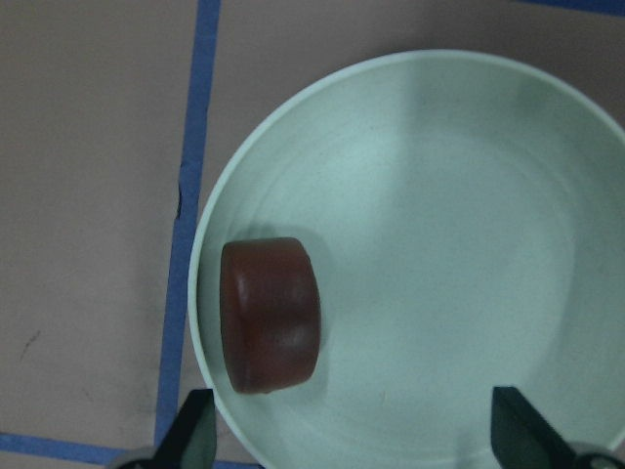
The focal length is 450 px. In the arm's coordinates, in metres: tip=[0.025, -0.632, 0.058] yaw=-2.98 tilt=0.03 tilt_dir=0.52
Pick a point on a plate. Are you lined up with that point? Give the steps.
Plate: pixel (445, 183)
Where the gripper would land: (345, 348)
Offset right in the image ~ 0.045 m
Offset up in the image ~ 0.075 m
Image right, in the arm's axes = (cos(yaw), sin(yaw)) = (cos(-2.98), sin(-2.98)) = (-0.987, -0.161)
Image up, in the arm's axes = (-sin(yaw), cos(yaw)) = (0.161, -0.987)
Move = offset right * image right + offset up * image up = 0.045 * (-0.987, -0.161) + 0.075 * (0.161, -0.987) = (-0.032, -0.081) m
Goal = tip + move = (0.025, -0.632) + (-0.032, -0.081) = (-0.007, -0.713) m
Distance to move = sqrt((-0.032)**2 + (-0.081)**2) = 0.087 m
Lined up (within 0.02 m)? 0.087 >= 0.02, so no
